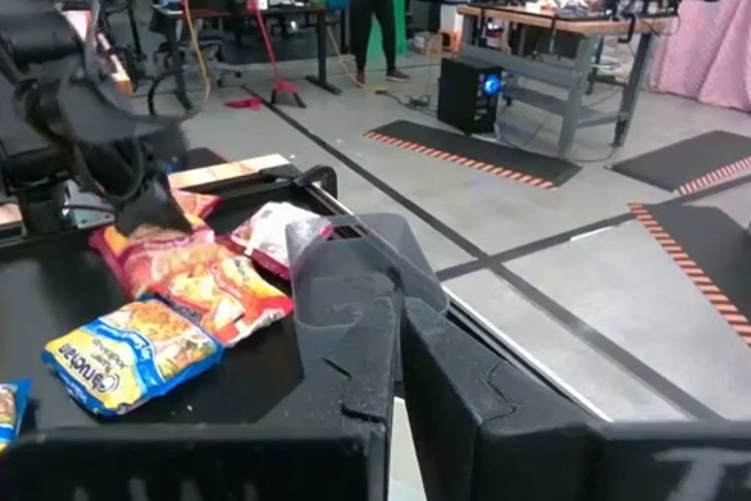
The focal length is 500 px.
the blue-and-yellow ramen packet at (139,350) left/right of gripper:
Left.
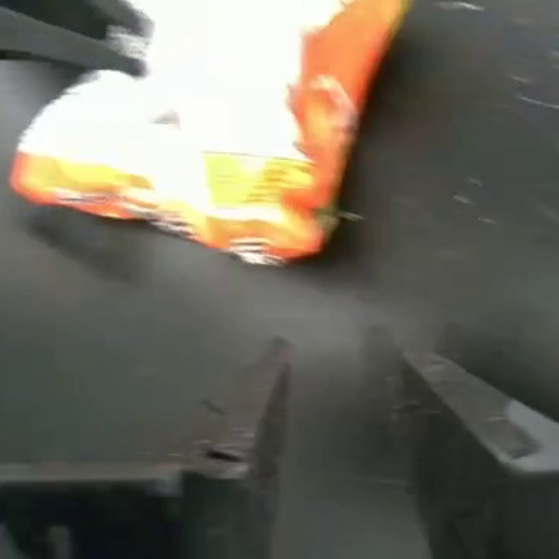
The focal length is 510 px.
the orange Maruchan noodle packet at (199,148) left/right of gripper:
Left.
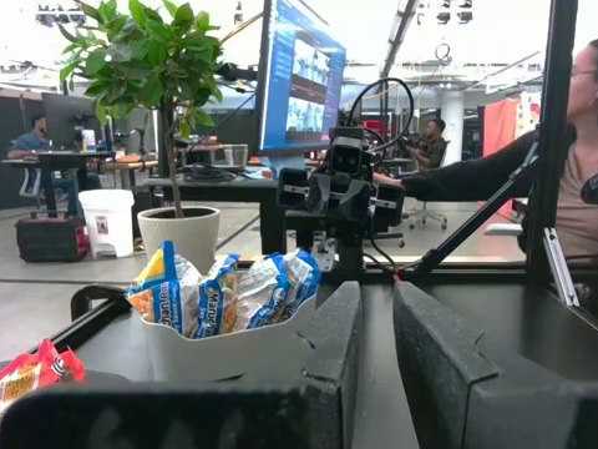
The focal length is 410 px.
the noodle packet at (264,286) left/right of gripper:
Left.
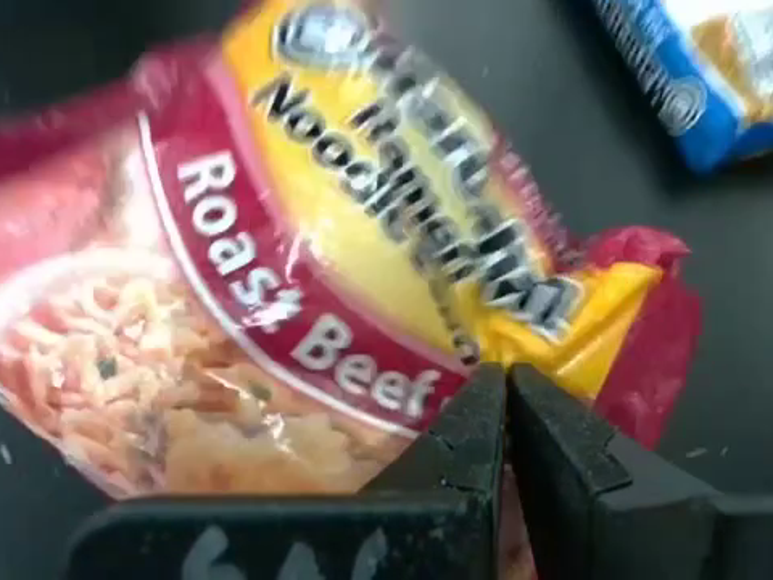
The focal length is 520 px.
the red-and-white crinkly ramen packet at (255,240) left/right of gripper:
Left.
